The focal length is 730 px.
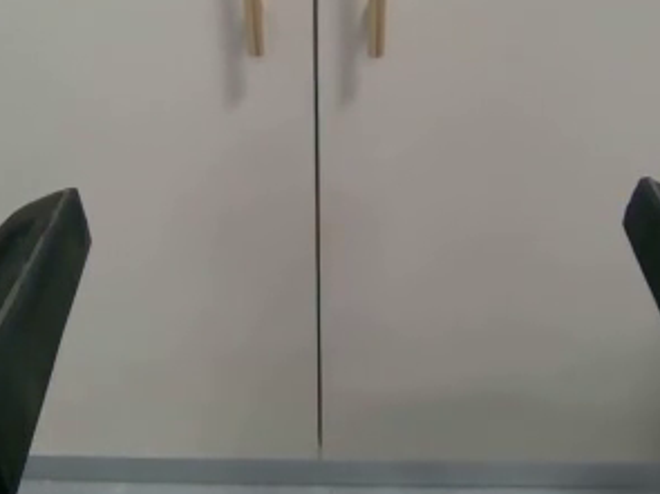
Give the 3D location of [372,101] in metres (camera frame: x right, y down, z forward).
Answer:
(0.032, -0.108, 0.540)

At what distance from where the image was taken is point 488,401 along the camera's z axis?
724mm

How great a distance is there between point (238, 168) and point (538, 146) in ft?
0.764

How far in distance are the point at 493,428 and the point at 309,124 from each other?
385 mm

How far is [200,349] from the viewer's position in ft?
2.243

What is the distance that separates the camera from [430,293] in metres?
0.646

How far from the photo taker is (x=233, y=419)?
0.739 m

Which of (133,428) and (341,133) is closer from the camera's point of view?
(341,133)

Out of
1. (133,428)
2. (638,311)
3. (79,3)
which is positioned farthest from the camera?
(133,428)

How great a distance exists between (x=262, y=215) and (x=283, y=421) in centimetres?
24.9

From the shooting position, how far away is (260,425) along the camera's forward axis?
74.4 centimetres

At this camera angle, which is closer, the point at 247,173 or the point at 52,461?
the point at 247,173

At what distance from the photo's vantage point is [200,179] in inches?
22.78

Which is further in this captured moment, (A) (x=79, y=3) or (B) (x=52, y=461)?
(B) (x=52, y=461)

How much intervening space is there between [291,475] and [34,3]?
0.573 m

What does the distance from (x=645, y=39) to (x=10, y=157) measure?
48.3cm

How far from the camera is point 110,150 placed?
562 mm

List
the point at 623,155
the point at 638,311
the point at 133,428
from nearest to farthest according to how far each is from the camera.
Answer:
the point at 623,155
the point at 638,311
the point at 133,428

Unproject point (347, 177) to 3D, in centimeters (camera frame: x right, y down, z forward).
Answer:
(1.5, -5.5, 57.8)

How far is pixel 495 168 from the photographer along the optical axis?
57.3cm

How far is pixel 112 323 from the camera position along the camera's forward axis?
66.3 centimetres

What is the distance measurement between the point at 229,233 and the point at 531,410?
0.355 metres

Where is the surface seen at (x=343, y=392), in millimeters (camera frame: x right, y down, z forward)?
(14, 143, 717)
